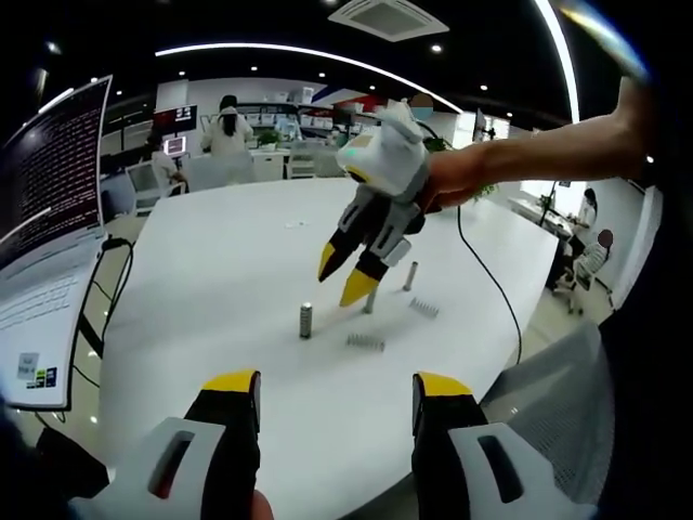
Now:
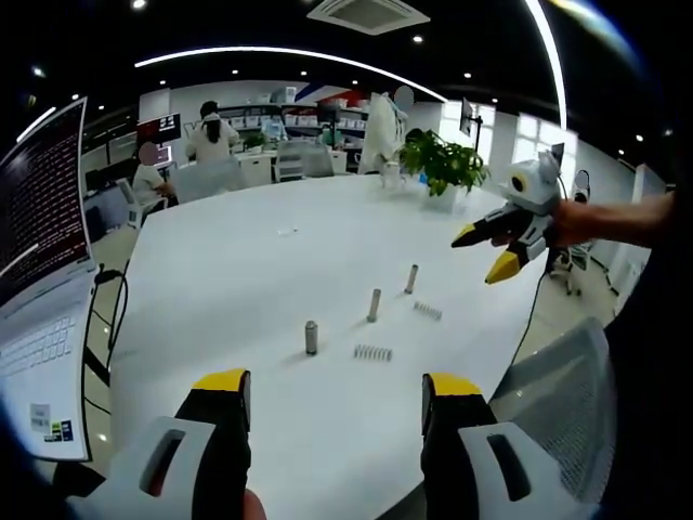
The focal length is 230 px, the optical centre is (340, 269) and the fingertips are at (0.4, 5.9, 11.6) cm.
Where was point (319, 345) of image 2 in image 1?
[314, 330]
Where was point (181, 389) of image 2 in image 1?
[175, 363]
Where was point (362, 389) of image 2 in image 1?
[352, 377]
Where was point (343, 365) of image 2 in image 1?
[336, 352]
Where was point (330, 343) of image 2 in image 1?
[324, 330]
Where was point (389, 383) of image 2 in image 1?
[380, 374]
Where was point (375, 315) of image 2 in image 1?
[371, 307]
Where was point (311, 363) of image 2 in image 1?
[304, 347]
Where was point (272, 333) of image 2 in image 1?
[268, 315]
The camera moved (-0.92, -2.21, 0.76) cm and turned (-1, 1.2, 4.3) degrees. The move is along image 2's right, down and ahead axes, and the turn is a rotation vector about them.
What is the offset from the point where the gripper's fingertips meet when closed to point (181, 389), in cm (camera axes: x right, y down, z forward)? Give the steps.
Match in image 1: (175, 363)
Lens distortion: too large to triangulate
Estimated depth ≈ 21.9 cm
Right of the camera ≈ -21.1 cm
Down from the camera ≈ 15.8 cm
From the fingertips = (right, down, depth) − fingertips = (-21.1, 15.8, 21.9) − (0.4, 5.9, 11.6) = (-21.5, 9.9, 10.3) cm
Between the fingers? no
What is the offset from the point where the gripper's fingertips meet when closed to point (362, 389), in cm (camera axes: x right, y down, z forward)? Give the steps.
Match in image 1: (352, 377)
Lens distortion: too large to triangulate
Estimated depth ≈ 25.7 cm
Right of the camera ≈ 2.7 cm
Down from the camera ≈ 14.8 cm
From the fingertips = (right, down, depth) − fingertips = (2.7, 14.8, 25.7) − (0.4, 5.9, 11.6) = (2.3, 8.9, 14.1) cm
Between the fingers? no
